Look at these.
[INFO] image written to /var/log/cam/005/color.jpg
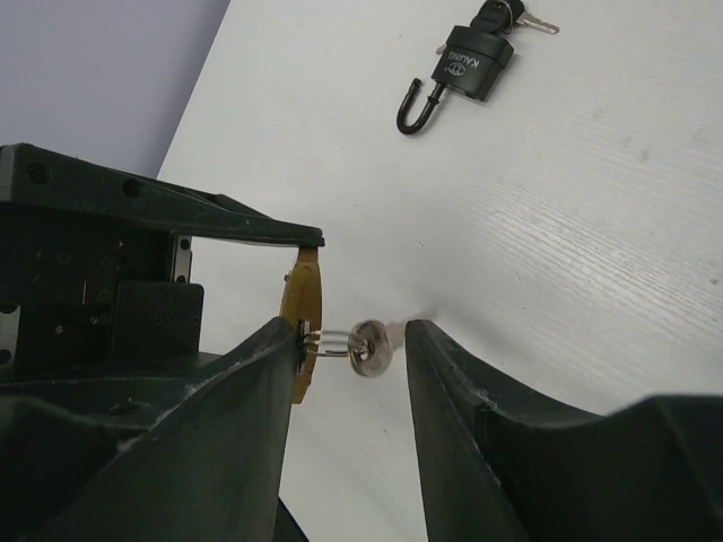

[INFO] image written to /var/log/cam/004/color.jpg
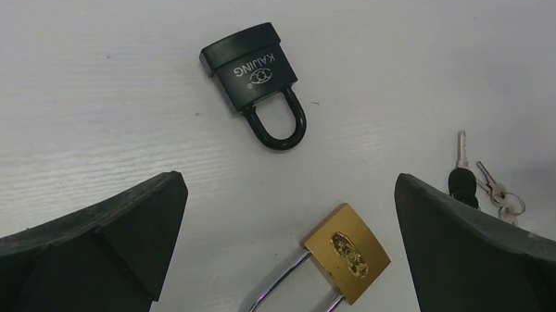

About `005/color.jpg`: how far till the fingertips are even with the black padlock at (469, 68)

About 28.2 cm along the axis.

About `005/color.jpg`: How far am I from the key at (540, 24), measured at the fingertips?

33.8 cm, roughly.

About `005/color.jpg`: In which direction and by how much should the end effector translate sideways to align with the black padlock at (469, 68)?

That's 9.4 cm right.

